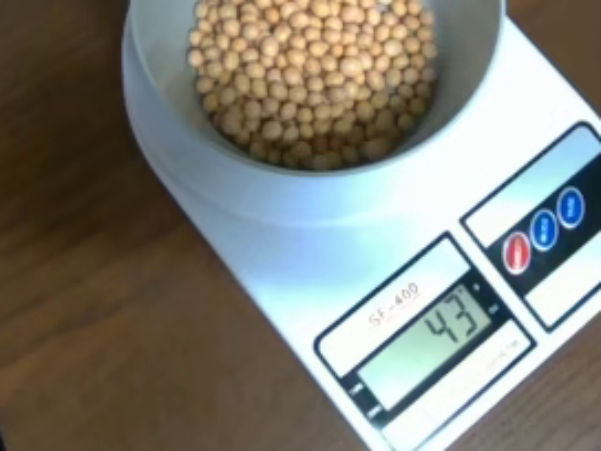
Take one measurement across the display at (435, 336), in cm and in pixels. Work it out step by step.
Physical size: about 5.1 cm
Endpoints: (372, 390), (477, 302)
Size in pixels = sqrt((477 - 372)^2 + (390 - 302)^2) = 137 px
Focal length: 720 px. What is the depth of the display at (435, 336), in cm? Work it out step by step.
Depth = focal length * physical size / size in pixels = 720 * 5.1 / 137 = 26.8 cm
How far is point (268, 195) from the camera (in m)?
0.223
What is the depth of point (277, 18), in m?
0.262
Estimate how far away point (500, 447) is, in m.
0.277
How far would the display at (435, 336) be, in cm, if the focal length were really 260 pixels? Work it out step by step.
Depth = focal length * physical size / size in pixels = 260 * 5.1 / 137 = 9.7 cm
